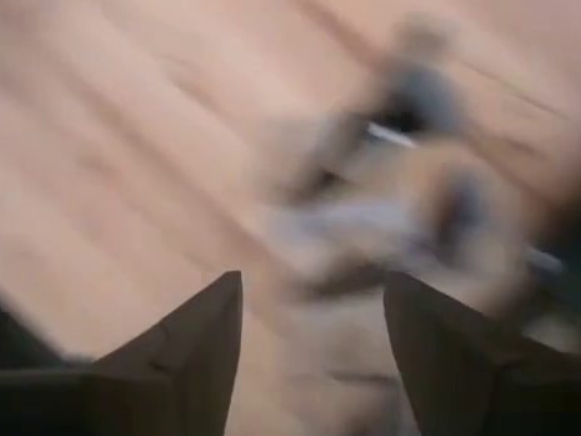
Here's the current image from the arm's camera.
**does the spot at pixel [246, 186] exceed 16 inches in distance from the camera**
No

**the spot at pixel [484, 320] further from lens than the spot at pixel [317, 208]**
No

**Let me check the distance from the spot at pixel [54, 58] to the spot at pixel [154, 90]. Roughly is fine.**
3 inches

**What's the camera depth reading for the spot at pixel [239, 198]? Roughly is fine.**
11 inches

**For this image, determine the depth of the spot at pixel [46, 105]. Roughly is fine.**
11 inches

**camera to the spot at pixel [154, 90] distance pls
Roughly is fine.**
11 inches

